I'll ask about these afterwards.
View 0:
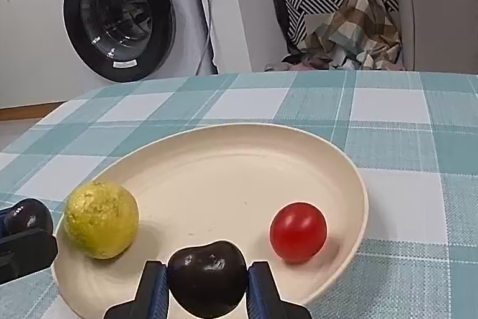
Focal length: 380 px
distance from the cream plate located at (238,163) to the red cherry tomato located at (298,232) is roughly 114 mm
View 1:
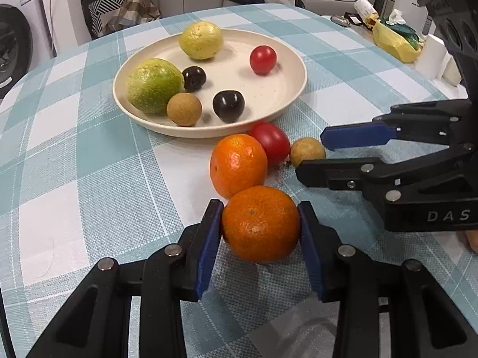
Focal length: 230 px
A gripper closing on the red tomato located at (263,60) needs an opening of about 30 mm.
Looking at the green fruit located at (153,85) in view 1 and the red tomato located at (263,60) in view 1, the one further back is the red tomato.
